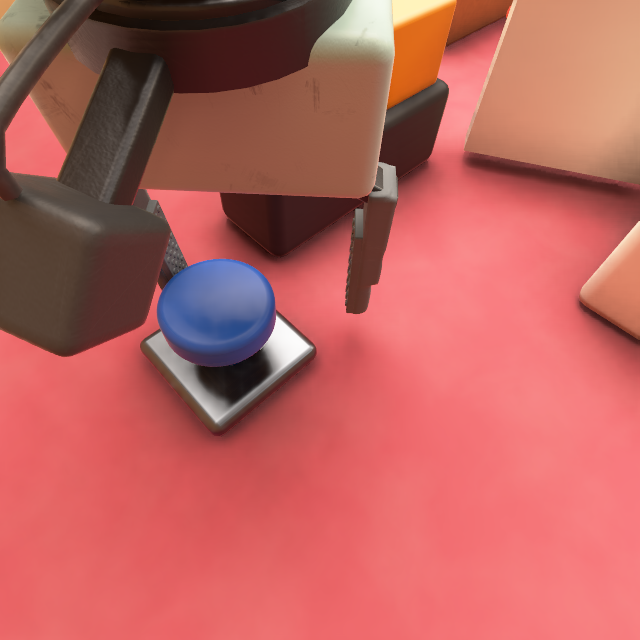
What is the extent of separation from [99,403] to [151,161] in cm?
14.1

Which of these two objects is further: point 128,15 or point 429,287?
point 429,287

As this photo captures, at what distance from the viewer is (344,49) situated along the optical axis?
0.290ft

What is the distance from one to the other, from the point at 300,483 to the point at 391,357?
0.081 meters

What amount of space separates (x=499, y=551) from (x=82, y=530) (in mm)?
176

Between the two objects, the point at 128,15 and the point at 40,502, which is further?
the point at 40,502

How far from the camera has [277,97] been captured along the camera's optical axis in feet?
0.319

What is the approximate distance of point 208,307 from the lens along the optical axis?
183mm

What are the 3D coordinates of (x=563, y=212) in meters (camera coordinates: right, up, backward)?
(0.173, 0.077, -0.301)

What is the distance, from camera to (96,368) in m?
0.220

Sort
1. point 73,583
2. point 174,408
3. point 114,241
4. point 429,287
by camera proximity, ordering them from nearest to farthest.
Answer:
point 114,241
point 73,583
point 174,408
point 429,287

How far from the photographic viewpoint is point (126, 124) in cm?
7.6

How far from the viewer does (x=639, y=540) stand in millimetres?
184

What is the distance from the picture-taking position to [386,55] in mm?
89

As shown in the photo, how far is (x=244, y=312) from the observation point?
0.182 metres

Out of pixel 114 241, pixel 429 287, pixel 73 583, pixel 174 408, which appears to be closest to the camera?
pixel 114 241

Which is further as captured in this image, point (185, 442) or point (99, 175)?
point (185, 442)

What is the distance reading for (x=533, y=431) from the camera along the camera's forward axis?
209 mm

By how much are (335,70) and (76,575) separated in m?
0.201

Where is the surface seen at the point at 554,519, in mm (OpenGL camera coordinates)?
(104, -88, -187)

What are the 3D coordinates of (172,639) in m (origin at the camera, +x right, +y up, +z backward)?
(-0.055, -0.120, -0.159)

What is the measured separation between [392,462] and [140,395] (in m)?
0.128

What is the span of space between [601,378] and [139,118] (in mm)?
248
